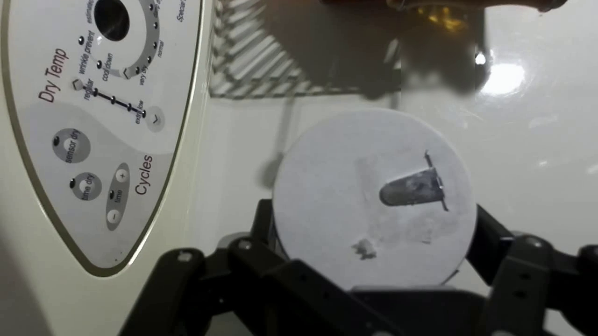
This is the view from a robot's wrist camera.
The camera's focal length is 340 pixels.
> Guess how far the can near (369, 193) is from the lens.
0.148m
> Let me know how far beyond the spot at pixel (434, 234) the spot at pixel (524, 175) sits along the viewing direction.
0.166m
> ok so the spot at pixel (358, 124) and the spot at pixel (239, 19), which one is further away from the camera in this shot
The spot at pixel (239, 19)
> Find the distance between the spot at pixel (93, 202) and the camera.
0.242m
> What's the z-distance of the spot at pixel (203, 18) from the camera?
0.338m
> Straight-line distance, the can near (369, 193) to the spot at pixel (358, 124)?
0.032m
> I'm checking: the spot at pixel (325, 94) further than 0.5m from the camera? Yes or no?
No
